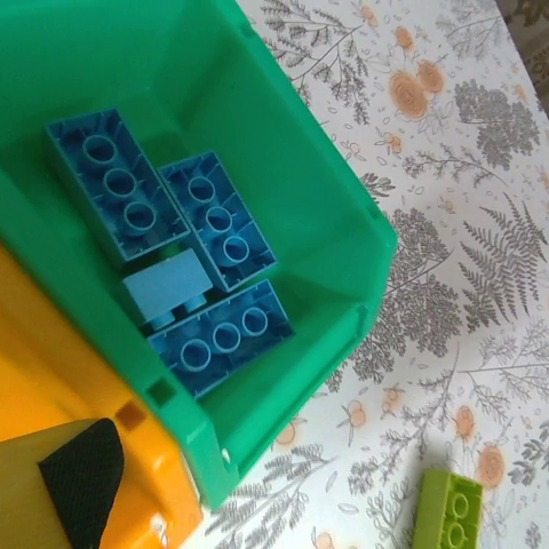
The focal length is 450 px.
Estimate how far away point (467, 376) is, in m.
0.32
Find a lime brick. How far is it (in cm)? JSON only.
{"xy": [448, 516], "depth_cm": 25.7}
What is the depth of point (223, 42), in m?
0.18
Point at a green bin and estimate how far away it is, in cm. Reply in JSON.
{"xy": [335, 195], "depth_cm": 19.2}
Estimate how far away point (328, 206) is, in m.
0.20
